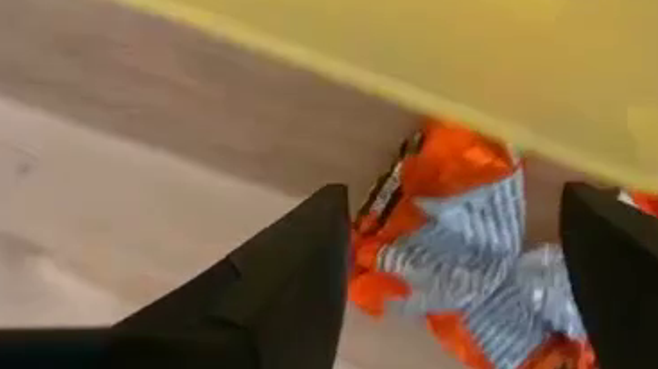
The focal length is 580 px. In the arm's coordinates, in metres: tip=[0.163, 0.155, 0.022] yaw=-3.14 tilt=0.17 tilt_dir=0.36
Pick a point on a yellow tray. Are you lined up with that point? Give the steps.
Yellow tray: at (542, 0)
Spot straight below the gripper: (470, 170)
Gap right in the image ≈ 0.012 m
Gap up in the image ≈ 0.032 m
Image right, in the arm's axes = (cos(yaw), sin(yaw)) = (cos(-3.14), sin(-3.14)) = (-1.000, -0.002)
Image up, in the arm's axes = (-sin(yaw), cos(yaw)) = (0.002, -1.000)
Move = gap right * image right + gap up * image up = 0.012 * (-1.000, -0.002) + 0.032 * (0.002, -1.000) = (-0.012, -0.032) m
Target = tip + move = (0.163, 0.155) + (-0.012, -0.032) = (0.151, 0.123) m
Distance to move = sqrt((-0.012)^2 + (-0.032)^2) = 0.034 m
Lined up (within 0.02 m)? 0.034 >= 0.02, so no
